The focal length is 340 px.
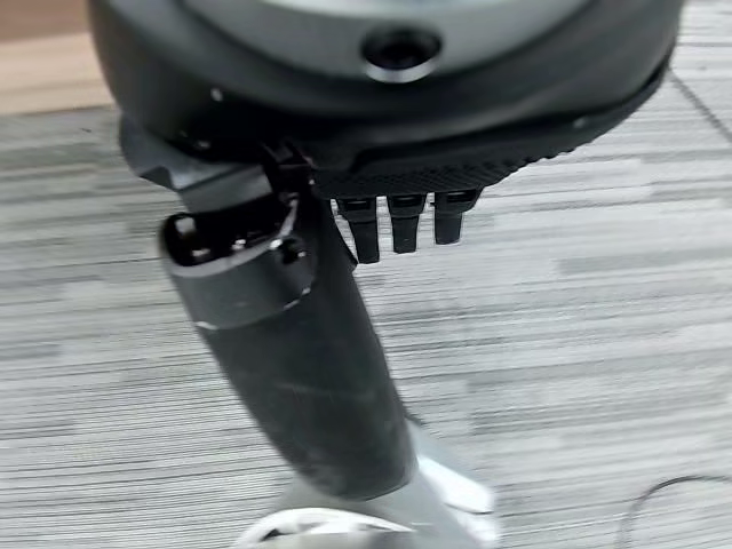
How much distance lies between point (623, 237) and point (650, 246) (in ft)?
0.153

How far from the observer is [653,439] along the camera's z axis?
1.788 feet

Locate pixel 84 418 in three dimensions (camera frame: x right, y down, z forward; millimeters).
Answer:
(-468, 220, 580)

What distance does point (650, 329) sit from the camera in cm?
58.5

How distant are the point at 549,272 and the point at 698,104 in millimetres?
479

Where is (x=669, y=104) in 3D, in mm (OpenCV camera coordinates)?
(602, -358, 681)

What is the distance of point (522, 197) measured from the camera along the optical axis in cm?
64.7

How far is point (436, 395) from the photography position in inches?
22.38

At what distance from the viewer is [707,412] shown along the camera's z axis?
1.812 feet

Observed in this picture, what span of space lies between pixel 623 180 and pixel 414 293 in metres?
0.449

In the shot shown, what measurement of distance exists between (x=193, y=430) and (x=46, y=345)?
0.308m

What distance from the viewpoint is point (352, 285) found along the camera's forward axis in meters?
0.084

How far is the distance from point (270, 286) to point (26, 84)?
3.015ft

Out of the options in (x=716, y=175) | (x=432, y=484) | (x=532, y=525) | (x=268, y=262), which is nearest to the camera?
(x=268, y=262)

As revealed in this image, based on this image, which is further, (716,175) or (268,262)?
(716,175)

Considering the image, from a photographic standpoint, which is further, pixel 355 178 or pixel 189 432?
pixel 189 432

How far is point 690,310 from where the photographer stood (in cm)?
59.1

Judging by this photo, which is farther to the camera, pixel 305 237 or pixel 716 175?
pixel 716 175

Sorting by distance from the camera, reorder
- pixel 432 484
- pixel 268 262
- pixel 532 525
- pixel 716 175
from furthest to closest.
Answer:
pixel 716 175
pixel 532 525
pixel 432 484
pixel 268 262

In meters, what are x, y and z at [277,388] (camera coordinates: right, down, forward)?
(-0.020, 0.023, 0.079)

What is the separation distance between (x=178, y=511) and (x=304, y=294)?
2.152 ft

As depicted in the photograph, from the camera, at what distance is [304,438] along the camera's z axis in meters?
0.093

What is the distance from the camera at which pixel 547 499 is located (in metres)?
0.530
